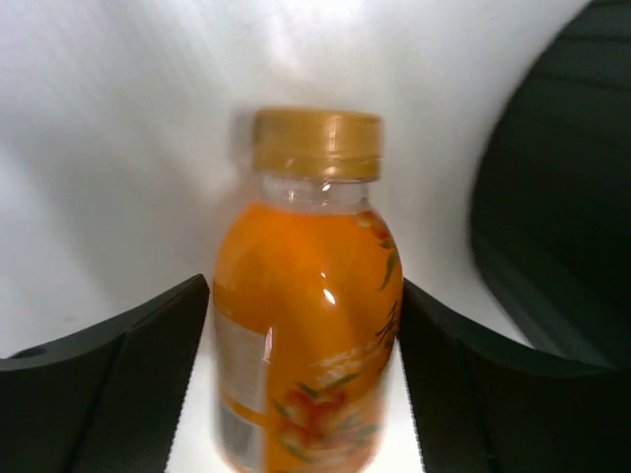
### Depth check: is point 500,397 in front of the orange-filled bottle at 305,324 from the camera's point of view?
Yes.

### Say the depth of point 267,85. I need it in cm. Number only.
12.4

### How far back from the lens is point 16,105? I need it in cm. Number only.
11.2

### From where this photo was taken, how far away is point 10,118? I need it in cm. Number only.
11.4

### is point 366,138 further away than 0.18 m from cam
No.

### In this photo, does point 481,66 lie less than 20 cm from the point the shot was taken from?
Yes.

